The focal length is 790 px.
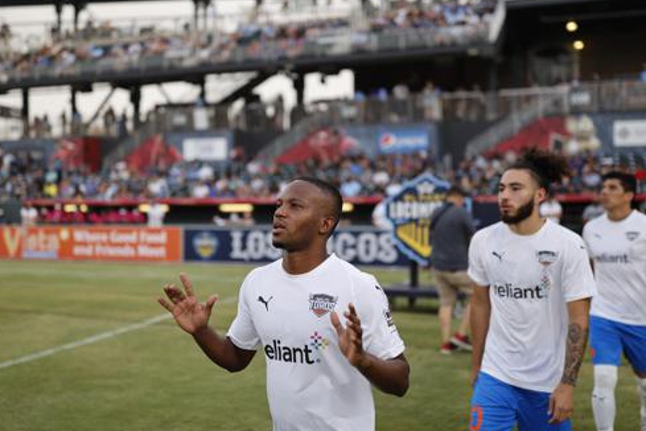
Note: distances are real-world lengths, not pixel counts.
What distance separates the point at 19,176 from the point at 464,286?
3060 centimetres

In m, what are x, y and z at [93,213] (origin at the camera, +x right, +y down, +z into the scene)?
(-9.80, -0.08, 33.26)

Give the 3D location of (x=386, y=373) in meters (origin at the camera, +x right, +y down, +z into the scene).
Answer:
(0.27, 0.67, 3.34)

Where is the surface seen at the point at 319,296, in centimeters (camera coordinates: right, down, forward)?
(-2, 36, 349)

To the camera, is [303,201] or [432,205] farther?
[432,205]

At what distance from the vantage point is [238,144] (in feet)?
118

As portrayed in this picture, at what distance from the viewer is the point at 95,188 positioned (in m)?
34.4

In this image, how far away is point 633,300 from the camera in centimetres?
683

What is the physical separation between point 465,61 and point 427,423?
37115mm

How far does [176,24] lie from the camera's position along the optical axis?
4335cm

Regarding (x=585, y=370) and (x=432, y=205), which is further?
(x=432, y=205)

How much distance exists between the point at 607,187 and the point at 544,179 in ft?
6.47

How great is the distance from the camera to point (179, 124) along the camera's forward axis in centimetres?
3683

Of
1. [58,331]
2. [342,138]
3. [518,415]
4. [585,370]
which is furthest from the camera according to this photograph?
[342,138]

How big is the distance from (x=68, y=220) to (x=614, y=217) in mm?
28394

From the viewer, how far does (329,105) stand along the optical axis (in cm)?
3413

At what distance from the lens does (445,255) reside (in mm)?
11730

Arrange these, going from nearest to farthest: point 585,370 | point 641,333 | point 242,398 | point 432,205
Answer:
1. point 641,333
2. point 242,398
3. point 585,370
4. point 432,205

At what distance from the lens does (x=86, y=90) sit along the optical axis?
46.9 metres

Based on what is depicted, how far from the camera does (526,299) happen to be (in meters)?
5.07

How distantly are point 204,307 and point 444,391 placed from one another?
5756 millimetres

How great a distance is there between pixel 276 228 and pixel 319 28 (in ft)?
121

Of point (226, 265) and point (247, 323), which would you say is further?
point (226, 265)
